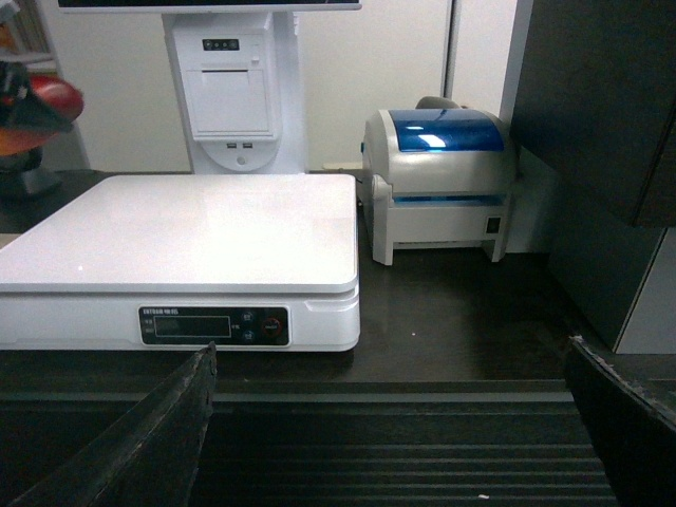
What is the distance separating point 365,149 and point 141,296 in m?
0.378

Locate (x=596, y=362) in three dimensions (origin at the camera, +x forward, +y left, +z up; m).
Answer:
(0.089, -0.052, -0.021)

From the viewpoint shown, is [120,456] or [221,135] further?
[221,135]

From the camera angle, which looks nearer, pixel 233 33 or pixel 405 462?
pixel 405 462

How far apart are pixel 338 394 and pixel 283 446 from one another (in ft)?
0.291

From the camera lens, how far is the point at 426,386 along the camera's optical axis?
1.271ft

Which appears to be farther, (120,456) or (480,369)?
(480,369)

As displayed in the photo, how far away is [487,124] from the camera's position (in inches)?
20.33

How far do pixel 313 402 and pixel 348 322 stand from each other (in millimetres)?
85

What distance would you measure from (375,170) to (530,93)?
18.7 cm

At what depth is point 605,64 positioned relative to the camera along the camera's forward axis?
31.4 centimetres

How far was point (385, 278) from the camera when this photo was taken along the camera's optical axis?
0.536 metres

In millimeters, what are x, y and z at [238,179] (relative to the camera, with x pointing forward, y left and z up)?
(589, 147, 116)

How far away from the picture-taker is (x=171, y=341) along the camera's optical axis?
1.242 feet

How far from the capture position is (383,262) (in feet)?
1.836

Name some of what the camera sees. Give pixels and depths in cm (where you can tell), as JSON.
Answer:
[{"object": "mango", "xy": [66, 98], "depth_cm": 39.9}, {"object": "dark wall panel", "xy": [592, 158], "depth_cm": 33.3}, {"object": "scale", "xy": [190, 238]}, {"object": "blue-lidded label printer", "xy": [437, 179], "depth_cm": 50.0}]

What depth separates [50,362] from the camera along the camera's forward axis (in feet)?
1.320

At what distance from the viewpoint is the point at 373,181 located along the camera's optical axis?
50.8cm
